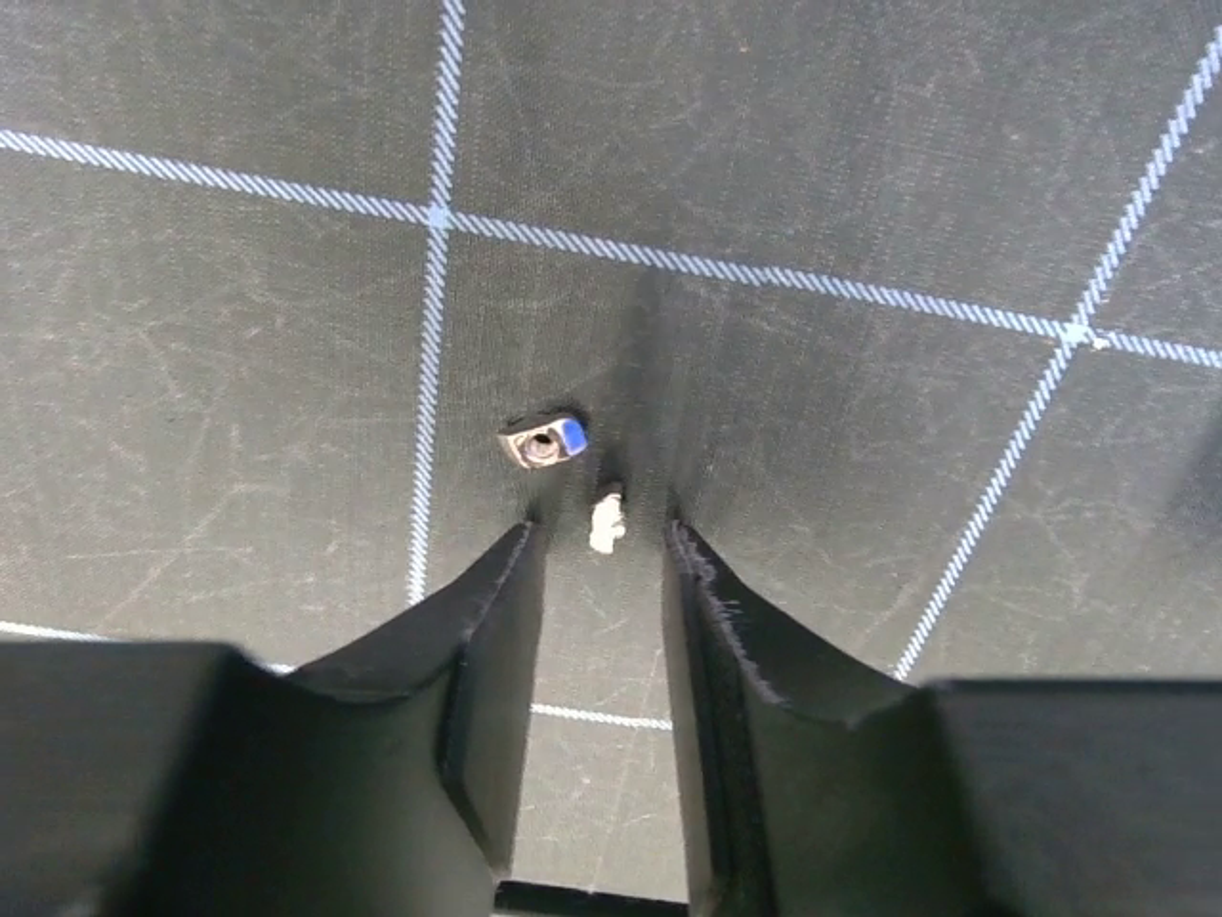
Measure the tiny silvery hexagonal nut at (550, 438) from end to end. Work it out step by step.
Physical size ≈ 1.5 cm
Edges: (505, 450), (583, 430)
Size in pixels = √((583 - 505)² + (450 - 430)²) = 81 px
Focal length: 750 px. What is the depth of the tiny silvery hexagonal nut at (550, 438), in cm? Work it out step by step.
Depth = focal length × physical size / size in pixels = 750 × 1.5 / 81 = 13.9 cm
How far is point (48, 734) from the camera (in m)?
0.032
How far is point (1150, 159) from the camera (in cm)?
11.3
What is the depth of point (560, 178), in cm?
11.7
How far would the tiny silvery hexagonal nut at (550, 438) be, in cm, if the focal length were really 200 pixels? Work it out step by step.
Depth = focal length × physical size / size in pixels = 200 × 1.5 / 81 = 3.7 cm
